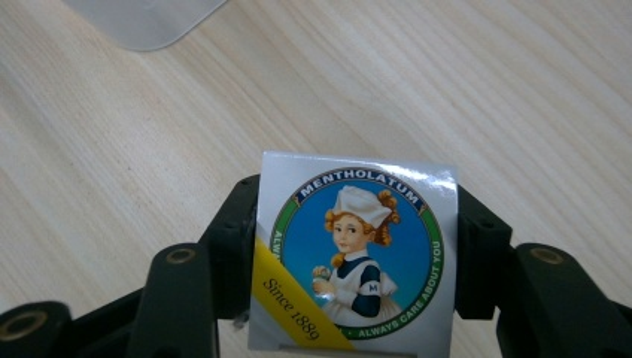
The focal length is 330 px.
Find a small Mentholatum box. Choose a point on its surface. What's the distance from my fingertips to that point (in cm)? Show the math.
Where the fingertips would meet: at (341, 197), depth ≈ 11.2 cm
Small Mentholatum box: at (354, 270), depth ≈ 7.5 cm
Ahead = object depth - fingertip depth = 7.5 - 11.2 = -3.7 cm
Right of the fingertips ≈ 0.0 cm
Down from the fingertips ≈ 1.5 cm
Distance = √(ahead² + right² + down²) = √((-3.7)² + 0.0² + 1.5²) = 4.0 cm
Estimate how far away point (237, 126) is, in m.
0.161
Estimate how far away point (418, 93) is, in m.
0.165
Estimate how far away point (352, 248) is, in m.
0.076
